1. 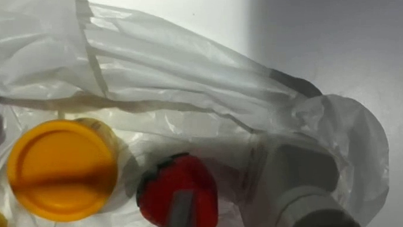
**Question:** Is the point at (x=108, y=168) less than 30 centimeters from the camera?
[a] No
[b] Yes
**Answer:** [b]

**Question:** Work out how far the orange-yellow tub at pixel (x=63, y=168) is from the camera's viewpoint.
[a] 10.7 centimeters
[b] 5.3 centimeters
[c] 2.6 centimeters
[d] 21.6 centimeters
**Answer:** [d]

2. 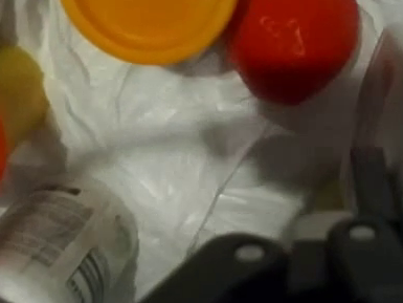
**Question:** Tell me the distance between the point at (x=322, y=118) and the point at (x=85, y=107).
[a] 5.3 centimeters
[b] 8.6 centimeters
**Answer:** [b]

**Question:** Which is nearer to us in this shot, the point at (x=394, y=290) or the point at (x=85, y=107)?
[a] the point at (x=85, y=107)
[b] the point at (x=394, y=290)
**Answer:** [b]

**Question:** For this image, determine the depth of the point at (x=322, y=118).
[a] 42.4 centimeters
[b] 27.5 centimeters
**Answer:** [b]

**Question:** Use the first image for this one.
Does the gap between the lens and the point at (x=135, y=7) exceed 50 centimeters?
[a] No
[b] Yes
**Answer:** [a]

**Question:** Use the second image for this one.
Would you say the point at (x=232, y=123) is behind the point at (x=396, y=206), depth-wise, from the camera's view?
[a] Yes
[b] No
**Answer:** [a]

